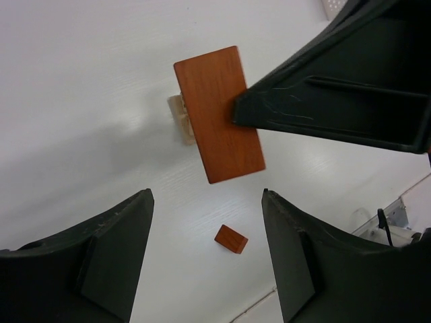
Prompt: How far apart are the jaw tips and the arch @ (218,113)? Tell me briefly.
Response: 1.9 in, roughly.

